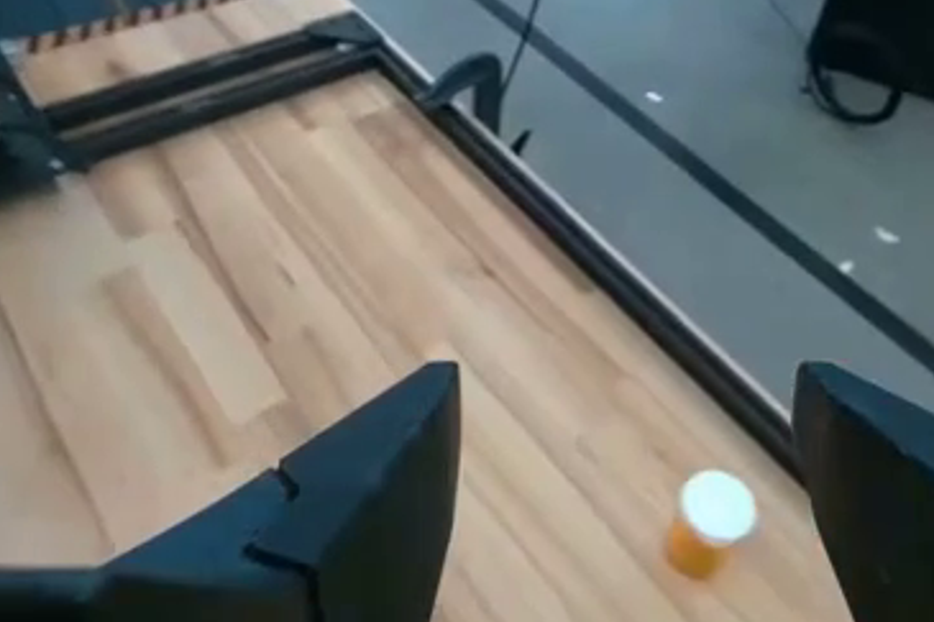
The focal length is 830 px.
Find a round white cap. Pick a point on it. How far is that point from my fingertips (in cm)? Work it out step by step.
Where the fingertips would meet: pixel (641, 393), depth ≈ 10.9 cm
Round white cap: pixel (715, 497), depth ≈ 49.7 cm
Ahead = object depth - fingertip depth = 49.7 - 10.9 = 38.8 cm
Right of the fingertips ≈ 8.2 cm
Down from the fingertips ≈ 12.9 cm
Distance = √(ahead² + right² + down²) = √(38.8² + 8.2² + 12.9²) = 41.7 cm
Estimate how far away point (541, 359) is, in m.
0.633
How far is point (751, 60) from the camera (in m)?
2.523
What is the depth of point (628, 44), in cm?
251.0
